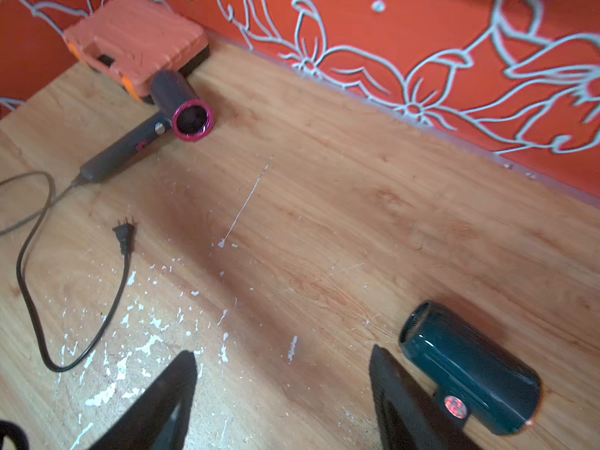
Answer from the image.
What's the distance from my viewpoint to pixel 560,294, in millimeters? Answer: Around 360 mm
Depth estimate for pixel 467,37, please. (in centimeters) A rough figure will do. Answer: Around 37 cm
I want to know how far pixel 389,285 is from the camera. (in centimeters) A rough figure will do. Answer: Around 36 cm
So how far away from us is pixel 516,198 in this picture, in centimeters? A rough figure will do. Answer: Around 42 cm
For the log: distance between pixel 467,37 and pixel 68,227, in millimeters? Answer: Around 672 mm
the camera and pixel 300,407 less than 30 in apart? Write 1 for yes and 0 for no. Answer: 1
